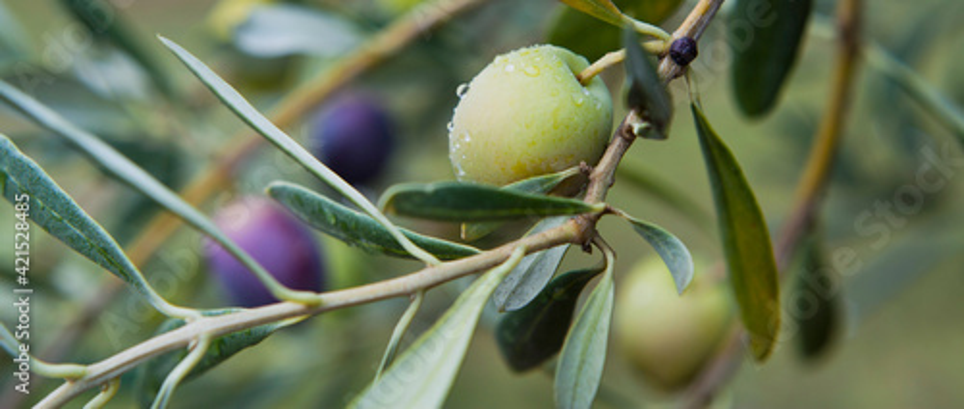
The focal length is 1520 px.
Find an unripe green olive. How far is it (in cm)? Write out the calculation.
Location: (529, 118)
Endpoints: (450, 149), (606, 89)
Size in pixels = sqrt((606 - 450)**2 + (149 - 89)**2) = 167 px
Actual size ~ 2.2 cm
Depth = focal length * actual size / size in pixels = 1520 * 2.2 / 167 = 20.0 cm
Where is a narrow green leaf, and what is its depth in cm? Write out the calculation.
Location: (290, 145)
Endpoints: (159, 37), (436, 263)
Size in pixels = sqrt((436 - 159)**2 + (263 - 37)**2) = 357 px
Actual size ~ 4.8 cm
Depth = focal length * actual size / size in pixels = 1520 * 4.8 / 357 = 20.4 cm
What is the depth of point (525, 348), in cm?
22.7
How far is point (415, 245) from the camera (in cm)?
20.3
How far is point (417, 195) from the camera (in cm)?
18.2
